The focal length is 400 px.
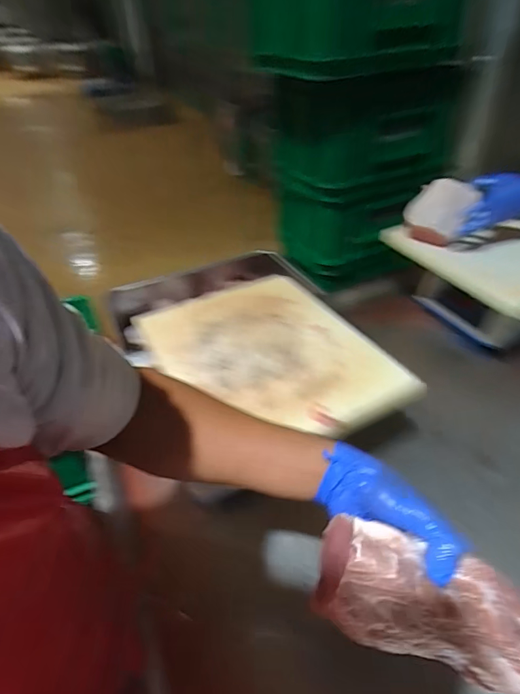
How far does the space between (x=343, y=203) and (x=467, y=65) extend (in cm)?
58.6

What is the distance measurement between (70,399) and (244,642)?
1.429ft

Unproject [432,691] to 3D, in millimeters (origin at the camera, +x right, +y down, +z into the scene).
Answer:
(195, 389, 432)

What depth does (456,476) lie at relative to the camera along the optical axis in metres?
0.628

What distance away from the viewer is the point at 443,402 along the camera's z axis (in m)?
0.737

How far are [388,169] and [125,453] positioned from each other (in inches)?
49.87

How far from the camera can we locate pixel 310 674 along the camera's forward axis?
0.469 m

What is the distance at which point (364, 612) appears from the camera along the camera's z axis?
26.8 cm

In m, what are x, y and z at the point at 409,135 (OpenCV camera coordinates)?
(0.481, -0.675, 1.276)

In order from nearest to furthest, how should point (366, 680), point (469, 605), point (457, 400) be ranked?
point (469, 605)
point (366, 680)
point (457, 400)

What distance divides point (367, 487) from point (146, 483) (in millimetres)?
427

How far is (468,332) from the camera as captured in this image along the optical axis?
0.882 metres

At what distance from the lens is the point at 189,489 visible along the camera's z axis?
2.000 feet

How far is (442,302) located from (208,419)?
2.525ft

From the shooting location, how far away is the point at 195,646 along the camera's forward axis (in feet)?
1.614

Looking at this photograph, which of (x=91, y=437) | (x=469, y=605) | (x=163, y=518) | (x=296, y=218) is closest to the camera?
(x=469, y=605)

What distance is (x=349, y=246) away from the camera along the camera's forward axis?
1.415m

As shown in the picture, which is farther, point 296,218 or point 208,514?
point 296,218

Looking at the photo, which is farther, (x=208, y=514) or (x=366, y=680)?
(x=208, y=514)

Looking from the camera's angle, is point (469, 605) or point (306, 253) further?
point (306, 253)

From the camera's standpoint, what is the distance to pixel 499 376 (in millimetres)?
758

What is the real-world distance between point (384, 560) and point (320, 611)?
6.7 centimetres

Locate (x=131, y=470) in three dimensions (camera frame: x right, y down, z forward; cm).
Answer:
(-20.7, 20.0, 64.8)
